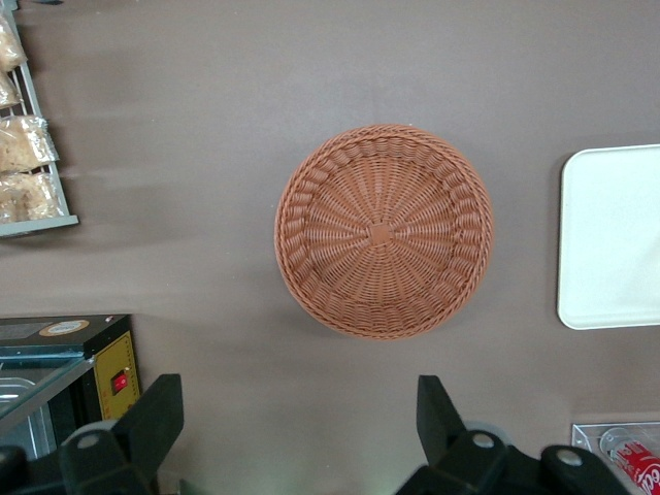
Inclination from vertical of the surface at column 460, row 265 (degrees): 38
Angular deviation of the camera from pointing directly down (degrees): 10
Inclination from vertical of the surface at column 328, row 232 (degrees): 88
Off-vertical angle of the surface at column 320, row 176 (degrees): 36
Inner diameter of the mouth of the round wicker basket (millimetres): 276
